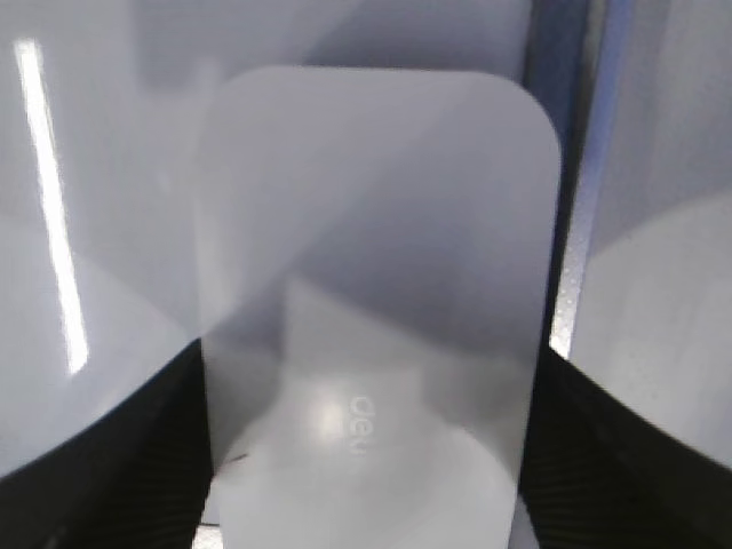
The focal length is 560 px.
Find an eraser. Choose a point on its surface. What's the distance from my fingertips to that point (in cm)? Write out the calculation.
Where the fingertips would meet: at (363, 371), depth: about 12.1 cm
Eraser: at (372, 310), depth: about 9.8 cm
Ahead = object depth - fingertip depth = 9.8 - 12.1 = -2.3 cm
Right of the fingertips: about 0.2 cm
Down from the fingertips: about -1.5 cm
Total distance = sqrt(ahead^2 + right^2 + down^2) = sqrt((-2.3)^2 + 0.2^2 + (-1.5)^2) = 2.8 cm
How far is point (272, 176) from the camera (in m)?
0.093
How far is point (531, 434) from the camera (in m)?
0.104
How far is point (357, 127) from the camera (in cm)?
9.1
